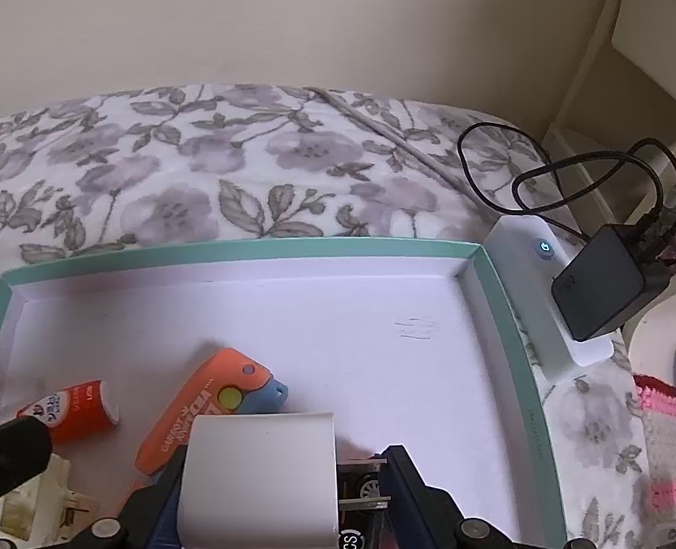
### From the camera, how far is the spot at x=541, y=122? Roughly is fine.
About 456 mm.

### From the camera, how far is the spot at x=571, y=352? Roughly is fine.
About 199 mm.

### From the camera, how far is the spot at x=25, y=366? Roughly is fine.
About 163 mm.

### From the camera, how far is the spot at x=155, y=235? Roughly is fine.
About 232 mm.

